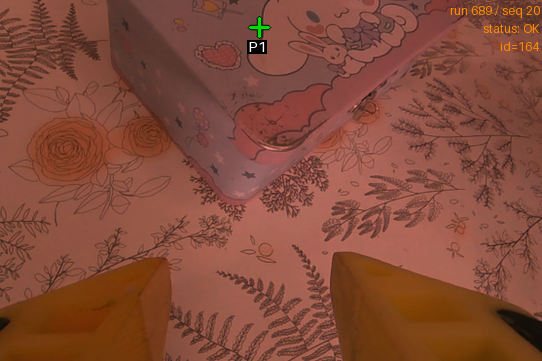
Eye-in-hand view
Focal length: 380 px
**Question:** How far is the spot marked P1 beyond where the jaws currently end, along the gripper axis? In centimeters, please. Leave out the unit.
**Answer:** 10.7

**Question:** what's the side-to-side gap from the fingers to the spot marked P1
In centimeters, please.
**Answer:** right by 0.5

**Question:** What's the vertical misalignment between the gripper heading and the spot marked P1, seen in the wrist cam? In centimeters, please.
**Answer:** up by 4.1

